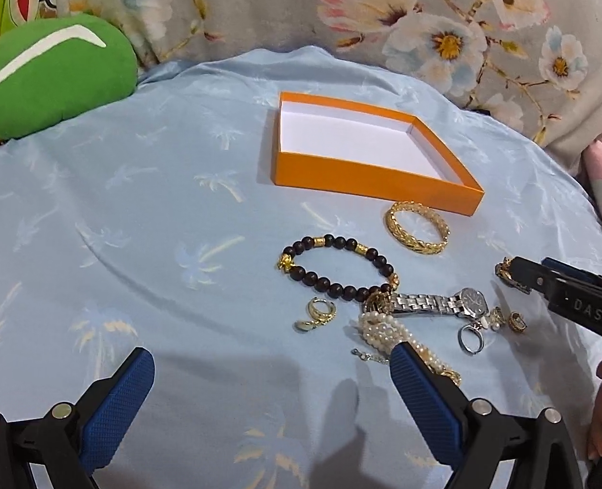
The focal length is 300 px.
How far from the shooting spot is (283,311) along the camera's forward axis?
0.155m

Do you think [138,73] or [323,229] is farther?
[138,73]

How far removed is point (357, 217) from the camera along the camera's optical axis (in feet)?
0.759

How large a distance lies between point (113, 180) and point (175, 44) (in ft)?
1.387

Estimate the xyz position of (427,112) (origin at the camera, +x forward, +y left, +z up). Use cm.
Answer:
(44.3, -22.3, 22.9)

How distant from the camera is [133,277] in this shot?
0.500 ft

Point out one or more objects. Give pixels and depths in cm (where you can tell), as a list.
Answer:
- empty orange box [370, 185]: 25.1 cm
- silver ring [472, 339]
- silver watch [437, 305]: 16.9 cm
- floral quilt [413, 13]
- green plush cushion [50, 75]: 28.3 cm
- pearl bracelet [384, 334]

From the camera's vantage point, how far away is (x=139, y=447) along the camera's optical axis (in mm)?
89

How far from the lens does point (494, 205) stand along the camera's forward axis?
1.011 feet

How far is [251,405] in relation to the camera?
0.115m

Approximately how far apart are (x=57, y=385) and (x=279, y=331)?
0.121 metres

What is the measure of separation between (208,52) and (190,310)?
1.783 ft

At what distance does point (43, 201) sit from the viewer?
0.612ft

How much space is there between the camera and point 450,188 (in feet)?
0.827

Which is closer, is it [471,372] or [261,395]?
[261,395]

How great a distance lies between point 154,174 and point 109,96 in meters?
0.312

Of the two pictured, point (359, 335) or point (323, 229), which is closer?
point (359, 335)

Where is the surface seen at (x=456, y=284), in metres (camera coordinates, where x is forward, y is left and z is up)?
(0.195, -0.115, -0.027)
